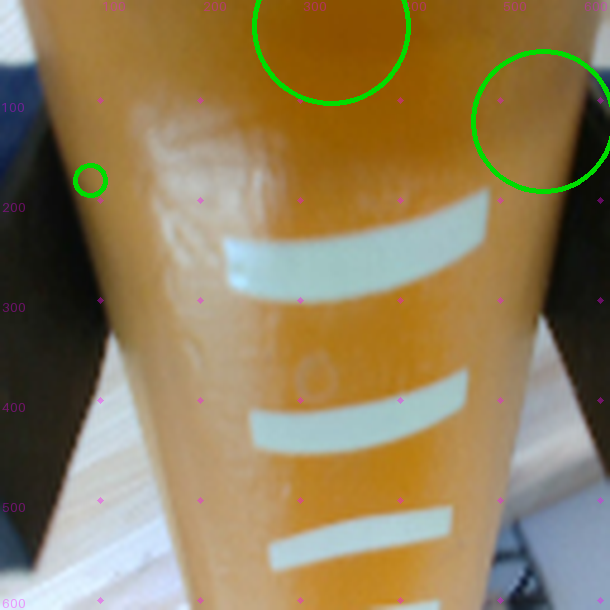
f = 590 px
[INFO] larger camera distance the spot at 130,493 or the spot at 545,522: spot at 545,522
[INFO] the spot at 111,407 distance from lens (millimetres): 343
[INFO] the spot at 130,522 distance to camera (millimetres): 410
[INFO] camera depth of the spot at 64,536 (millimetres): 405
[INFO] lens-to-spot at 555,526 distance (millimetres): 481
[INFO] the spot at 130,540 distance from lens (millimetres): 422
